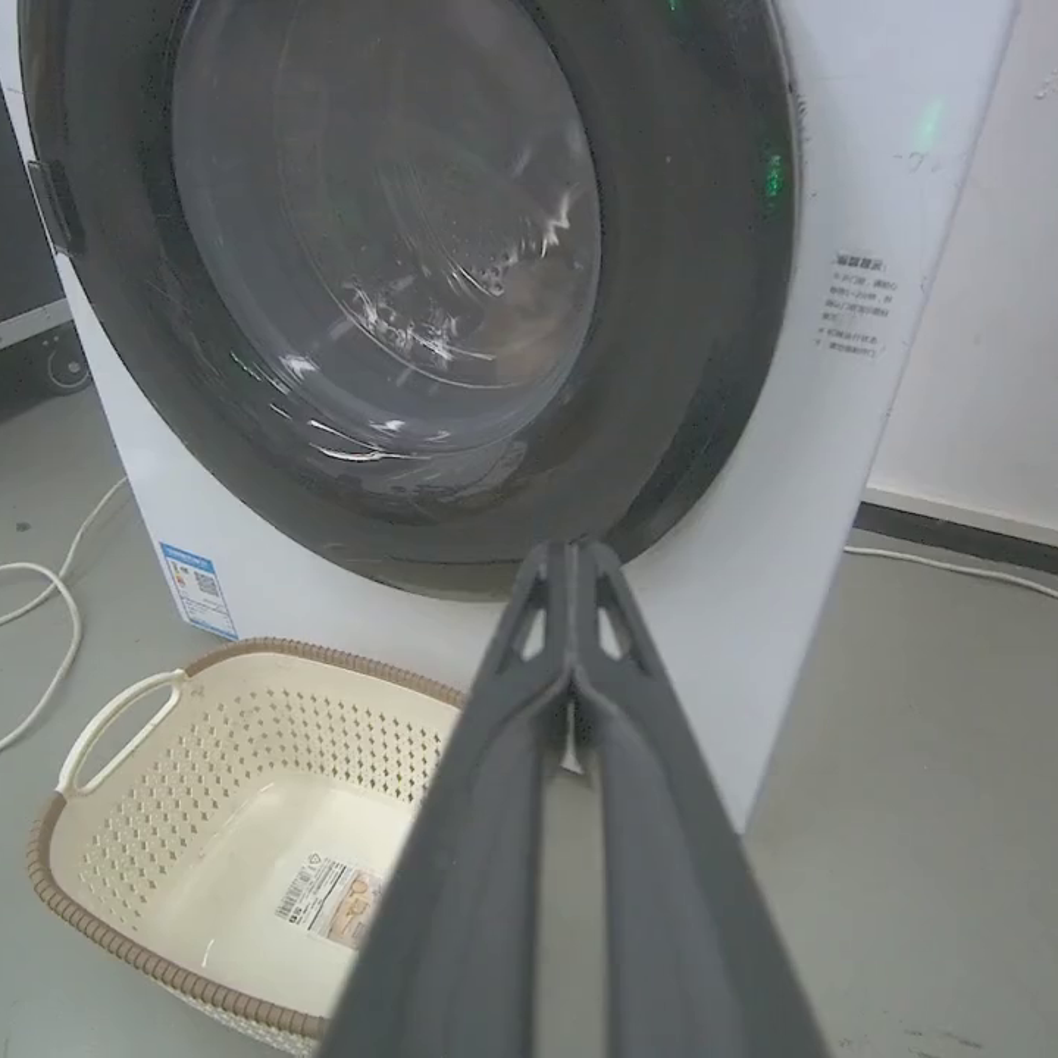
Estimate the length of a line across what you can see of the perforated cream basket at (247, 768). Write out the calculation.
Real size ≈ 25.2 cm
Edges: (157, 980), (301, 644)
Size in the image = √((301 − 157)² + (980 − 644)²) = 366 px
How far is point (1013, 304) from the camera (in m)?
0.771
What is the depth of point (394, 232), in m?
0.453
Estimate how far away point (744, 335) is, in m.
0.317
